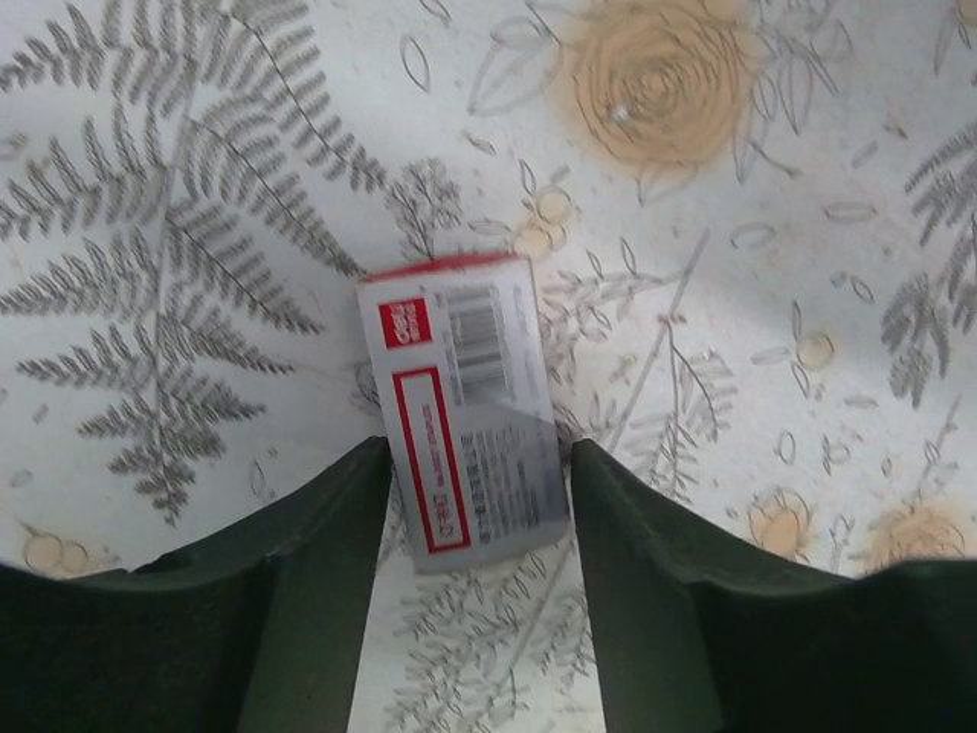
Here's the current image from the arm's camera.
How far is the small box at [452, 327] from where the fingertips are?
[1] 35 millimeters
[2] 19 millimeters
1
